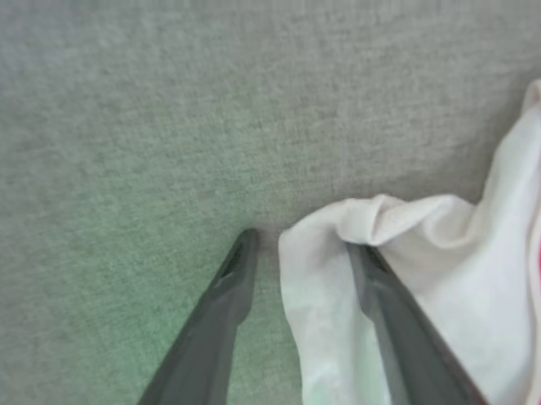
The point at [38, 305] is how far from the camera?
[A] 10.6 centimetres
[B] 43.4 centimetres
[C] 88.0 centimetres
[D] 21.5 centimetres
[A]
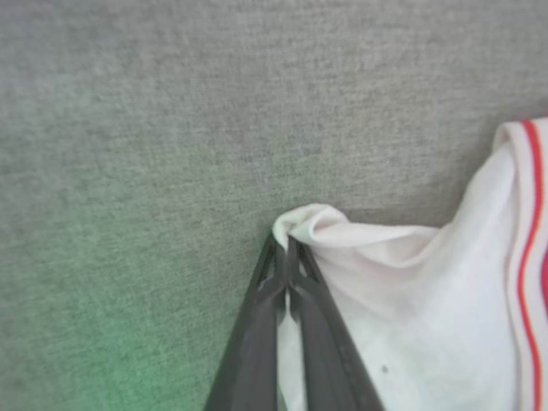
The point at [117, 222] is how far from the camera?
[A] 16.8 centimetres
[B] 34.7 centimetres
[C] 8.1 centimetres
[C]
